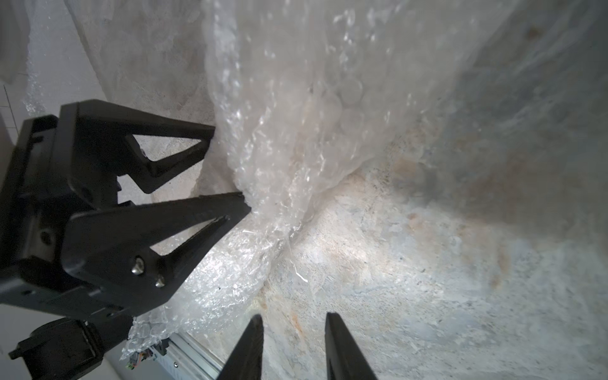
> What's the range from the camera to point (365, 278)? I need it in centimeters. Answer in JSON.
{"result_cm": 16.5}
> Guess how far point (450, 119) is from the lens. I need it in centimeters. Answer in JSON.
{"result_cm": 11.8}
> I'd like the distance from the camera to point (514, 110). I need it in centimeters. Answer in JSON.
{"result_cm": 10.5}
